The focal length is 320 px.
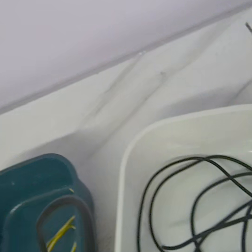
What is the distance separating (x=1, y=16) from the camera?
0.435 meters

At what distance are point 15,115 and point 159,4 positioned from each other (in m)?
0.290

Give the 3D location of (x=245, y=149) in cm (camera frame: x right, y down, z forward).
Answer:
(11.6, 2.1, 33.1)

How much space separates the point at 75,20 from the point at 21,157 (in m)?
0.213

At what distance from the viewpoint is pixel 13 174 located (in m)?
0.391

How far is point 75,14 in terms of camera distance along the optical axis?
44.8cm

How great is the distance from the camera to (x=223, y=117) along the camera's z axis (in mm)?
311

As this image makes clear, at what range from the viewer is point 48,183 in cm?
41.2

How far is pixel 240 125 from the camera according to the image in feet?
1.024

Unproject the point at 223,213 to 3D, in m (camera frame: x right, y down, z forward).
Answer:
(0.093, 0.079, 0.323)

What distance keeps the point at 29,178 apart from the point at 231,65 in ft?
0.946

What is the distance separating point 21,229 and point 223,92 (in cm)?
30.1

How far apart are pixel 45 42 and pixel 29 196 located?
22.0cm

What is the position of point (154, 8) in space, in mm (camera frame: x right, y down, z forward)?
(39, -158, 458)

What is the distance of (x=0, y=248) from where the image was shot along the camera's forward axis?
0.394m

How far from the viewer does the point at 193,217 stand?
0.330 meters

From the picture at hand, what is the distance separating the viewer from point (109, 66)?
515 millimetres
